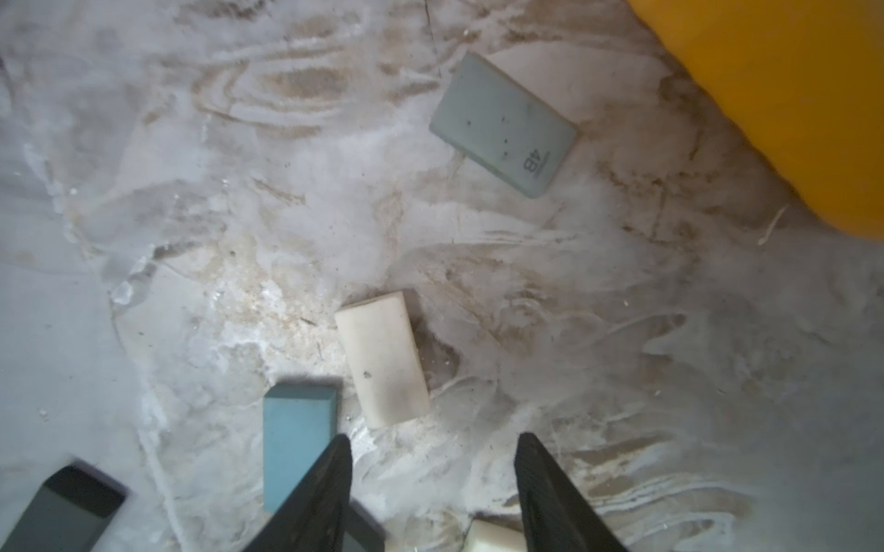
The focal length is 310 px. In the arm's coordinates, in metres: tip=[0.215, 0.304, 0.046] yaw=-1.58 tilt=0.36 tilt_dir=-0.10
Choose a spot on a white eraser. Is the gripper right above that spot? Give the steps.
White eraser: pixel (373, 323)
Where the gripper would land: (435, 401)
Error right in the image ≈ -0.022 m
Error up in the image ≈ 0.033 m
Image right, in the arm's axes = (cos(yaw), sin(yaw)) = (cos(-1.58), sin(-1.58)) = (-0.009, -1.000)
Image up, in the arm's axes = (-sin(yaw), cos(yaw)) = (1.000, -0.009)
Move = error right × image right + error up × image up = -0.022 × (-0.009, -1.000) + 0.033 × (1.000, -0.009) = (0.033, 0.022) m
New position = tip + move = (0.215, 0.304) + (0.033, 0.022) = (0.248, 0.326) m
Distance to move = √(0.033² + 0.022²) = 0.040 m
Lined up (within 0.02 m)? 0.040 ≥ 0.02, so no
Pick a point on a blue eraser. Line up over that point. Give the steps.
Blue eraser: pixel (299, 407)
Where the gripper would land: (435, 401)
Error right in the image ≈ -0.050 m
Error up in the image ≈ 0.004 m
Image right, in the arm's axes = (cos(yaw), sin(yaw)) = (cos(-1.58), sin(-1.58)) = (-0.009, -1.000)
Image up, in the arm's axes = (-sin(yaw), cos(yaw)) = (1.000, -0.009)
Move = error right × image right + error up × image up = -0.050 × (-0.009, -1.000) + 0.004 × (1.000, -0.009) = (0.004, 0.050) m
New position = tip + move = (0.215, 0.304) + (0.004, 0.050) = (0.219, 0.354) m
Distance to move = √(0.004² + 0.050²) = 0.050 m
Lined up before the move (within 0.02 m)? 0.050 ≥ 0.02, so no
